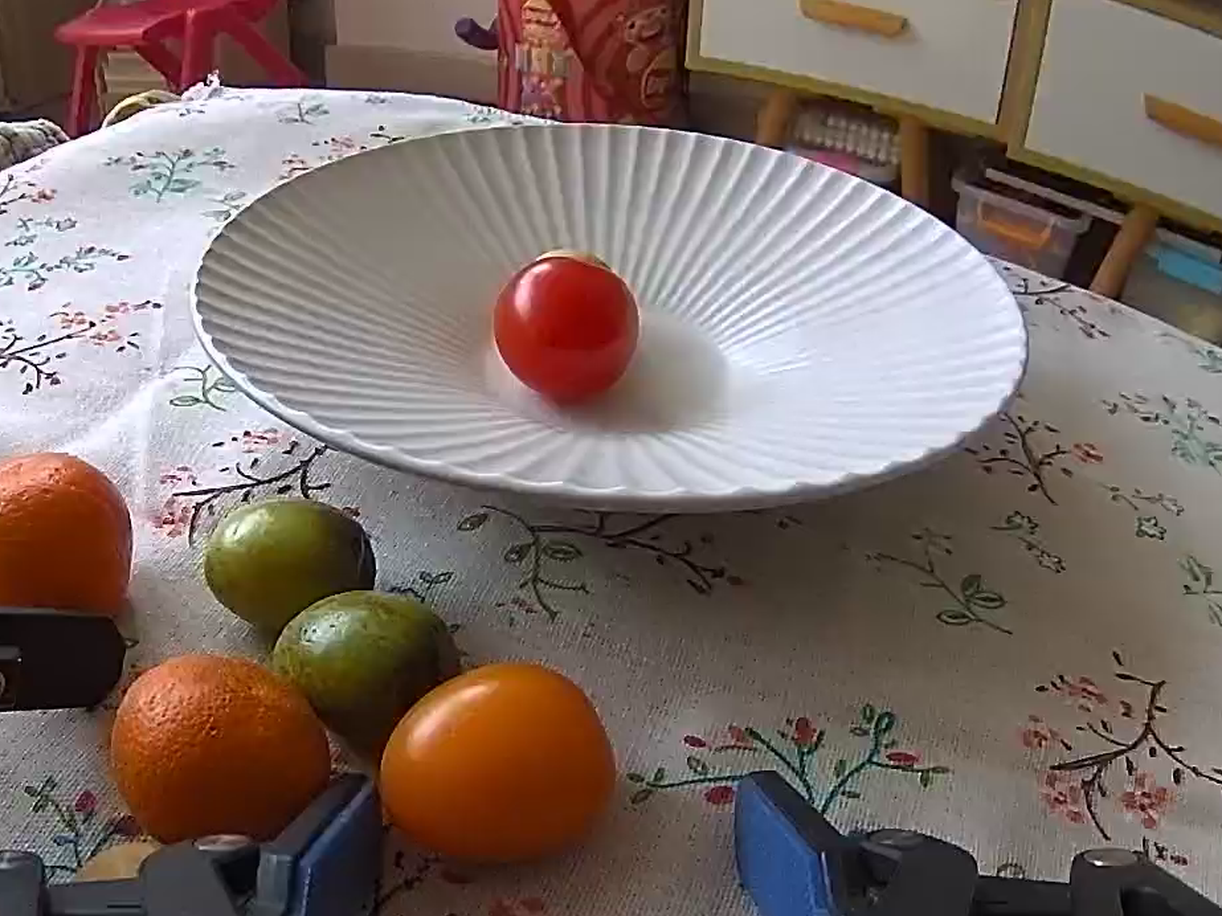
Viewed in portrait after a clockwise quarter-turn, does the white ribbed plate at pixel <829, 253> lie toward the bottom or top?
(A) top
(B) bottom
(B) bottom

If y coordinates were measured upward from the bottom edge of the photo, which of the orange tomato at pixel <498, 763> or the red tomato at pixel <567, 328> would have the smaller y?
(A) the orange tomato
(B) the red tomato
(A) the orange tomato

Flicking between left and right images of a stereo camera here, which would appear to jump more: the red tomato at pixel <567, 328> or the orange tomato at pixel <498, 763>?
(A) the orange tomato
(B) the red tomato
(A) the orange tomato

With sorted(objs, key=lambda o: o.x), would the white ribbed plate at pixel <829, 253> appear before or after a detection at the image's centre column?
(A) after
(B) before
(A) after

